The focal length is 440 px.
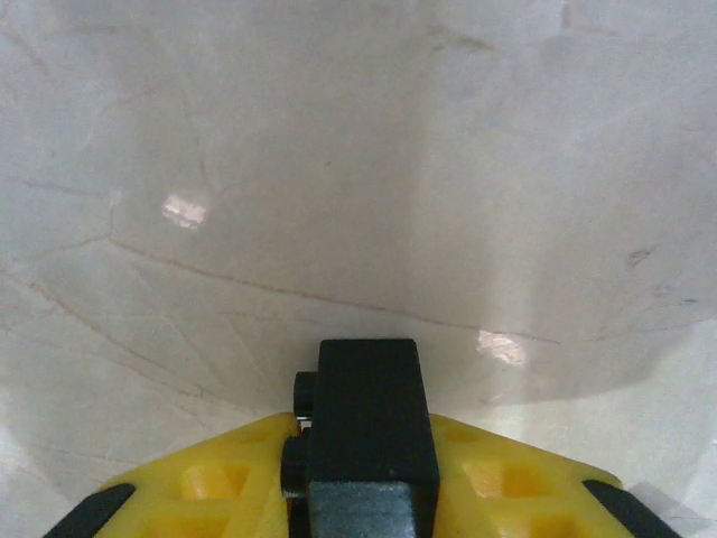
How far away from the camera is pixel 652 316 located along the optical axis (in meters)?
0.09

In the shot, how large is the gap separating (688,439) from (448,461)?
7.6 cm

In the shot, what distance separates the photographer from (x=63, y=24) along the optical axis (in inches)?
2.45

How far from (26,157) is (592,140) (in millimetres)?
92

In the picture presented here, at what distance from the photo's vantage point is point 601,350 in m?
0.09

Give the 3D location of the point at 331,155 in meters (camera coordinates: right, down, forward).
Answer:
(-0.003, -0.019, 0.072)

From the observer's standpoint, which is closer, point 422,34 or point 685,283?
point 422,34

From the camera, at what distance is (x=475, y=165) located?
0.07 m

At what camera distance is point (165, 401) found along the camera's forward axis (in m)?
0.10

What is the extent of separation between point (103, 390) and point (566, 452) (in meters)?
0.11

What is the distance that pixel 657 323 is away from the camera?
8.8cm

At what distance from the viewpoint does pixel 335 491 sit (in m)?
0.06

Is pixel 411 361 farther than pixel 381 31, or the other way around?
pixel 411 361

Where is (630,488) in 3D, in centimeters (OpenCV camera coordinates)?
(7.3, 5.7, 11.4)

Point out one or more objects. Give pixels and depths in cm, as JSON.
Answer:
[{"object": "black cube", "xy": [370, 415], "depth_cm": 7.3}, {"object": "tabletop", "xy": [336, 168], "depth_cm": 7.3}]

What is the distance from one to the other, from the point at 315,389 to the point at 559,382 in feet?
0.18

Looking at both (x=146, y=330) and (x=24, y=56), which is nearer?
(x=24, y=56)

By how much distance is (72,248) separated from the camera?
79mm
